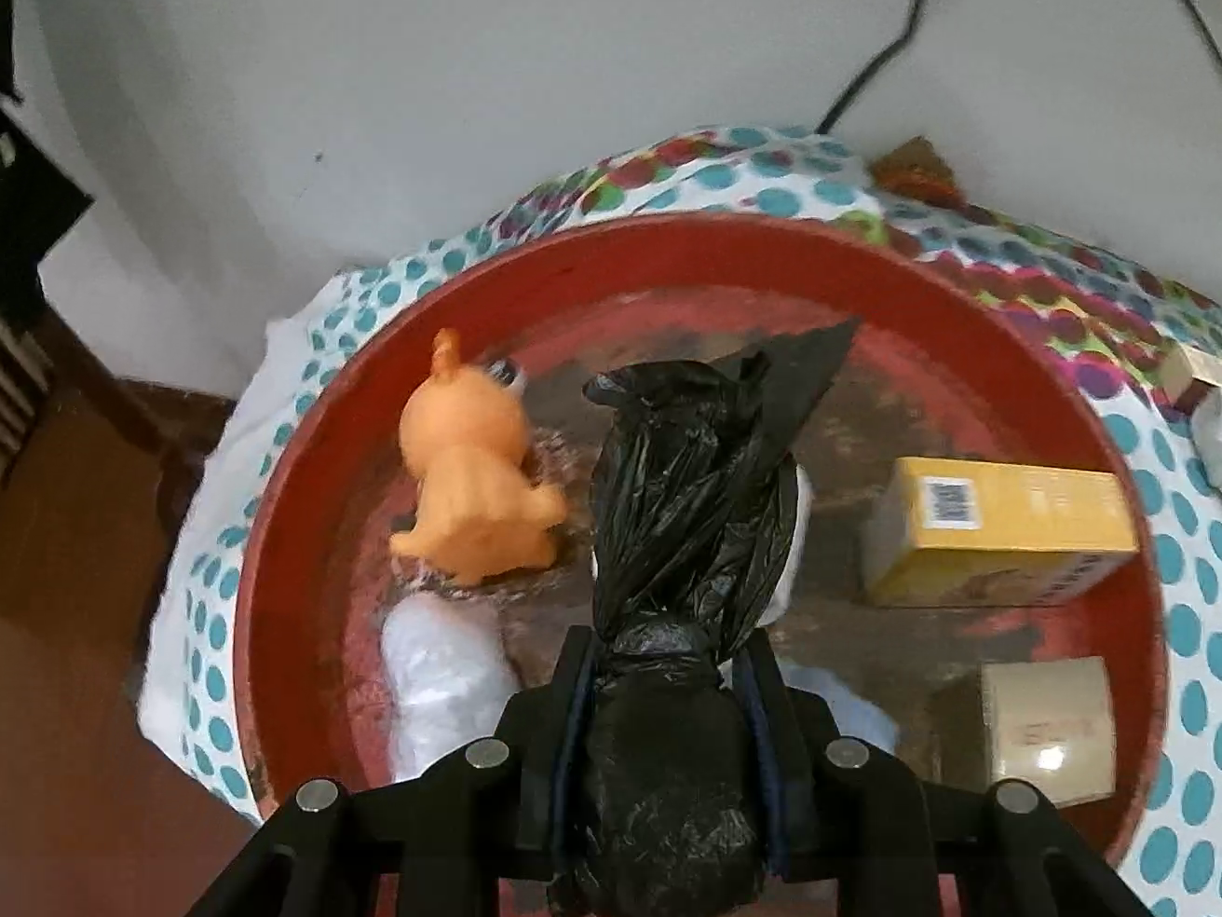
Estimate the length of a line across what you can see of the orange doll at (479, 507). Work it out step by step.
Actual size ≈ 6.9 cm
Edge pixels: (474, 584), (489, 376)
Apparent size = √((489 − 474)² + (584 − 376)²) = 209 px
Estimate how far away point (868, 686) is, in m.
0.175
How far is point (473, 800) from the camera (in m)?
0.067
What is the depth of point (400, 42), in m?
0.293
